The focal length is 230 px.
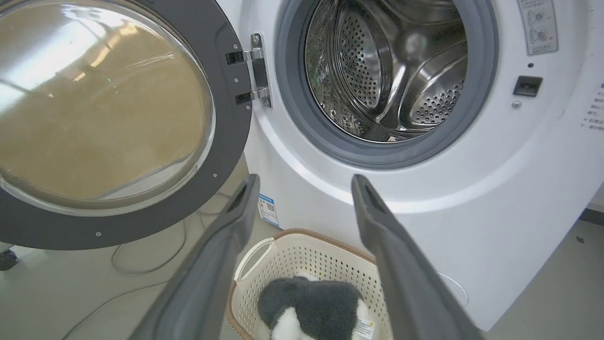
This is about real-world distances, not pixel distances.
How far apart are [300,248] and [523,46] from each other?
0.500 metres

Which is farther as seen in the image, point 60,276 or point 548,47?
point 60,276

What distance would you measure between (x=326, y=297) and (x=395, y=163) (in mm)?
267

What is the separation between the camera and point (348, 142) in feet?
1.548

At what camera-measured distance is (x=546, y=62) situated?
22.6cm

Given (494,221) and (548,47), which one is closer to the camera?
(548,47)

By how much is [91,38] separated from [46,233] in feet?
0.932

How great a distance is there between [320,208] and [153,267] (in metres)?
0.526

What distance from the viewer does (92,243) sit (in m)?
0.362

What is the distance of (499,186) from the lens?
0.974ft

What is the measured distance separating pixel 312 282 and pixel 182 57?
18.42 inches

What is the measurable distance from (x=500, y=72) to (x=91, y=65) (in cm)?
50.8

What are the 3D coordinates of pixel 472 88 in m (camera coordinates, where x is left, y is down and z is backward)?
(-0.207, -0.097, -0.276)

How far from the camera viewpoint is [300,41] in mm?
424

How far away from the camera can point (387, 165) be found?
15.71 inches

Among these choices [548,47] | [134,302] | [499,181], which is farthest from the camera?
[134,302]

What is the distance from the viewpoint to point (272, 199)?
636 mm

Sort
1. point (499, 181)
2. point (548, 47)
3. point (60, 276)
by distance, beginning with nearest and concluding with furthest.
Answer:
point (548, 47) < point (499, 181) < point (60, 276)

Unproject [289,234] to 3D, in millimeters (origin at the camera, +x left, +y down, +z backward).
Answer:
(27, 149, -521)

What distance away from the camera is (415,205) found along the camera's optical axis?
39.6 cm

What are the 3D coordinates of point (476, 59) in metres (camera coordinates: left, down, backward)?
(-0.202, -0.126, -0.261)

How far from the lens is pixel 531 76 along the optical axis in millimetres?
240
